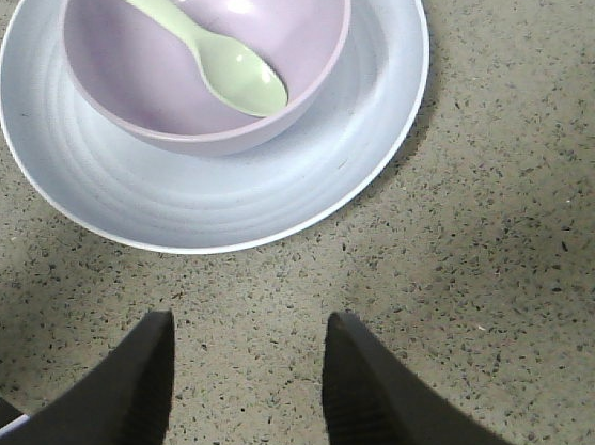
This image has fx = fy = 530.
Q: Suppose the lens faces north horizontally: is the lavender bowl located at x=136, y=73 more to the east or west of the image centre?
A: West.
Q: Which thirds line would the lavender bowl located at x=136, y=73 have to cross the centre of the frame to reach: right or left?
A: Right.
